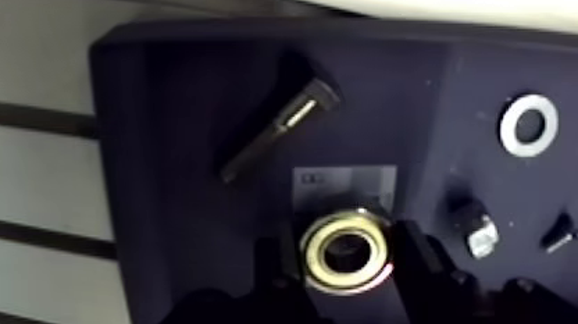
Operator: How far is the small screw at x=560, y=232 from me, looking through this camera?
Robot: ~195 mm
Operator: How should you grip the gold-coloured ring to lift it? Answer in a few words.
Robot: Gently, by its outer rim
Operator: Work out how far the spot at pixel x=313, y=198 is from the camera's viewpoint.
Robot: ~184 mm
Operator: How far would I have to move to get from the small screw at x=560, y=232 to the washer at x=506, y=125 in a straight line?
Robot: ~57 mm
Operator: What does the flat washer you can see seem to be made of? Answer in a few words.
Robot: Shiny, silvery metal
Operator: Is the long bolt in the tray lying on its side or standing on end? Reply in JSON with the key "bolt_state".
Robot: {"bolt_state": "lying on its side"}
